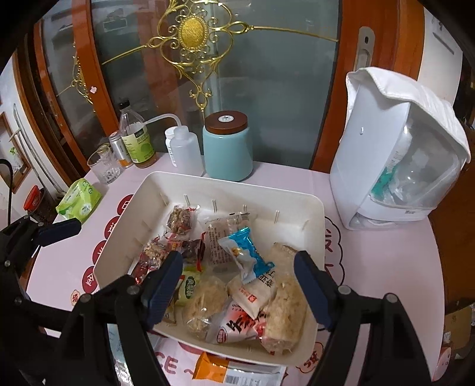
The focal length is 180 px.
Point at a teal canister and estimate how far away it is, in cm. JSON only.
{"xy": [226, 136], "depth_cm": 31.6}
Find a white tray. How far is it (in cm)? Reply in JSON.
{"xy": [291, 219], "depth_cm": 31.9}
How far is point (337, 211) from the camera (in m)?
0.351
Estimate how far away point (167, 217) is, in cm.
35.3
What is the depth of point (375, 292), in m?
0.237
